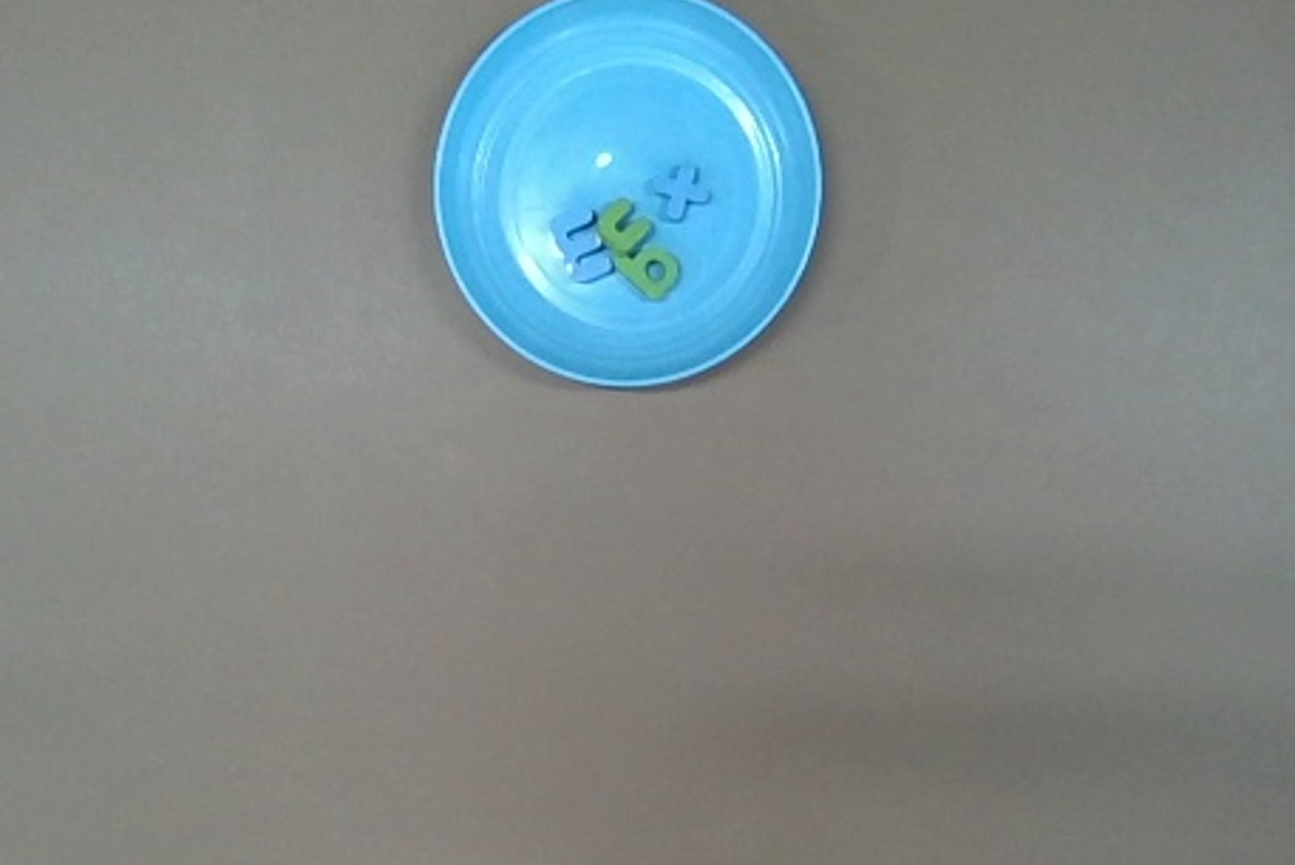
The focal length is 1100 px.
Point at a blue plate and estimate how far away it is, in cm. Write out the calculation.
Position in the image: (624, 165)
Edge pixels: (437, 185), (820, 185)
Apparent span = 820 - 437 = 383 px
Actual span ~ 19.8 cm
Depth = focal length * actual span / apparent span = 1100 * 19.8 / 383 = 56.9 cm
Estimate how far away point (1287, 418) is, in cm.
59.9
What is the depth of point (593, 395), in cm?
60.4
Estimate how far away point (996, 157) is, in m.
0.58
